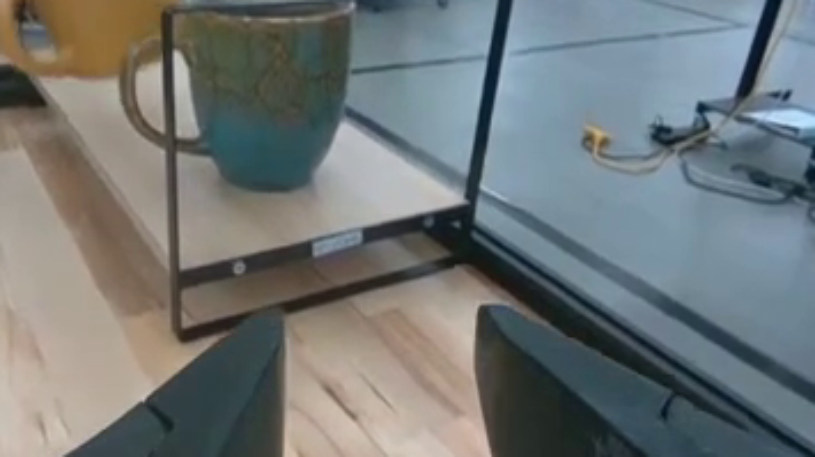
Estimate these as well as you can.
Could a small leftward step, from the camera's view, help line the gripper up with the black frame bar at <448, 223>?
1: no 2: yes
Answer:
1
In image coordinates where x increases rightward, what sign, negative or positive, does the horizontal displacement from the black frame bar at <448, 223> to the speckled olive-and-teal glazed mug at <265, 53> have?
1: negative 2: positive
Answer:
1
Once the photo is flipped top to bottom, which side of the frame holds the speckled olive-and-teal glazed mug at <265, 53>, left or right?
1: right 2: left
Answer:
2
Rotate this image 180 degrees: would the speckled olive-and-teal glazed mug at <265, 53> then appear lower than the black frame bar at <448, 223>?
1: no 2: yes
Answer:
2
